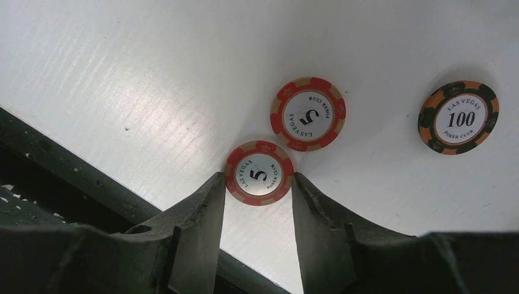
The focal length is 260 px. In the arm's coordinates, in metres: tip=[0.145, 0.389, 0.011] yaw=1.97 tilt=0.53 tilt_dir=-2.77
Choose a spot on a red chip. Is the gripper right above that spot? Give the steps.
Red chip: pixel (259, 173)
Going straight down, the gripper lands at: (258, 176)
Gap right in the picture: about 0.001 m
Gap up in the picture: about 0.002 m
Picture right, in the arm's axes = (cos(yaw), sin(yaw)) = (cos(1.97), sin(1.97)) = (-0.389, 0.921)
Picture up, in the arm's axes = (-sin(yaw), cos(yaw)) = (-0.921, -0.389)
Move = gap right * picture right + gap up * picture up = 0.001 * (-0.389, 0.921) + 0.002 * (-0.921, -0.389) = (-0.002, 0.000) m
New position = tip + move = (0.145, 0.389) + (-0.002, 0.000) = (0.143, 0.389) m
Length of the move = sqrt((-0.002)^2 + 0.000^2) = 0.002 m
Lined up (within 0.02 m)? 0.002 < 0.02, so yes
